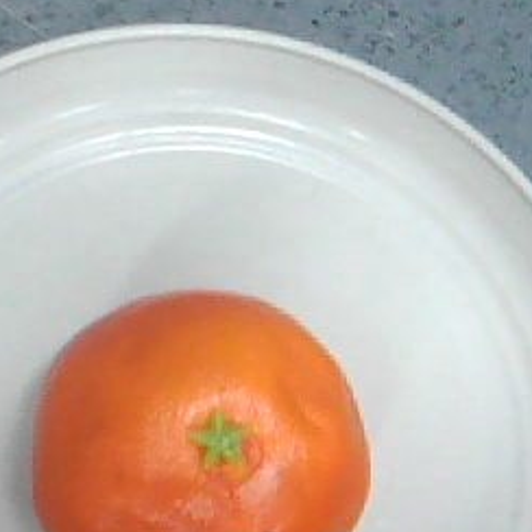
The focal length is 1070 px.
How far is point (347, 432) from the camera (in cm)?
21.3
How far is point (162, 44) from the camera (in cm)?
26.6
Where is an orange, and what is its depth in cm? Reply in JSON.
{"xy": [199, 424], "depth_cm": 20.2}
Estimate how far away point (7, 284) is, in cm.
26.3
